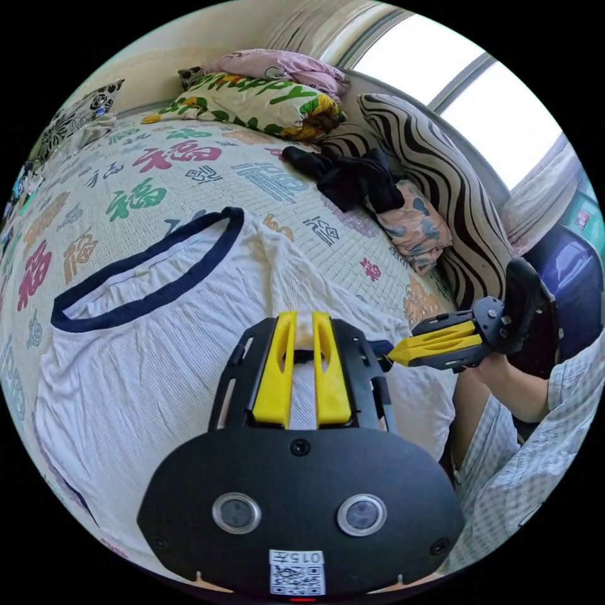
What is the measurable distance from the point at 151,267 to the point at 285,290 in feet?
0.640

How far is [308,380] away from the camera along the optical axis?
8.43 inches

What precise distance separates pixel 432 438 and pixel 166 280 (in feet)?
1.814

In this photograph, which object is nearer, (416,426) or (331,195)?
(416,426)

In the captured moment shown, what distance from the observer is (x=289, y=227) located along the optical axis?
319 mm

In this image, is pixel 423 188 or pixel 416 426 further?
pixel 423 188

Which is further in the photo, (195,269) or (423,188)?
(423,188)

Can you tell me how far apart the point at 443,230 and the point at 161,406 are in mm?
816

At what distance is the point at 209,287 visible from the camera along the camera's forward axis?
20.7 centimetres

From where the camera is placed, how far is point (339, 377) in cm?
7.5

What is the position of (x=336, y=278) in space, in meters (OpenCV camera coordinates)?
(0.057, -0.054, 0.315)

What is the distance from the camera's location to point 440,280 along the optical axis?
22.93 inches

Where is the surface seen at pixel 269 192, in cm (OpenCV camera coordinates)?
(-8.3, -26.5, 34.7)

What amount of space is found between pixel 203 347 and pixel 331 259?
264mm

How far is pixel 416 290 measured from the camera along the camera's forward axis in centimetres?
44.2

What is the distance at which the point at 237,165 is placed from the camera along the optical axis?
354mm

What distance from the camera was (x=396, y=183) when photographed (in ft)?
1.709

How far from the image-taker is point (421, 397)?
282mm

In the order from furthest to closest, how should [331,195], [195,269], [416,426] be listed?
[331,195], [416,426], [195,269]

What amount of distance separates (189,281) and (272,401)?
0.201 metres

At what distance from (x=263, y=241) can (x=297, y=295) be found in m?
0.108

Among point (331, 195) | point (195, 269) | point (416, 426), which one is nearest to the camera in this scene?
point (195, 269)

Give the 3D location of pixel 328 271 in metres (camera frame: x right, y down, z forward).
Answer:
(0.040, -0.068, 0.313)
